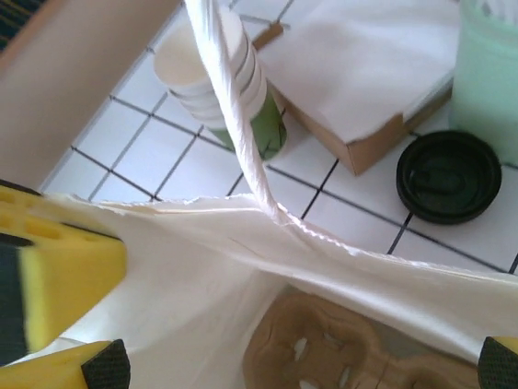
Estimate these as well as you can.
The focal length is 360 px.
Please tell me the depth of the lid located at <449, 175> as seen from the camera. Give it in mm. 343 millimeters
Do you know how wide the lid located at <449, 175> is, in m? 0.089 meters
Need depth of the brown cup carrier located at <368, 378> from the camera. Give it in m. 0.274 meters
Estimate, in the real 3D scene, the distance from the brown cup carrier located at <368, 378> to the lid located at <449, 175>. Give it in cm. 19.9 centimeters
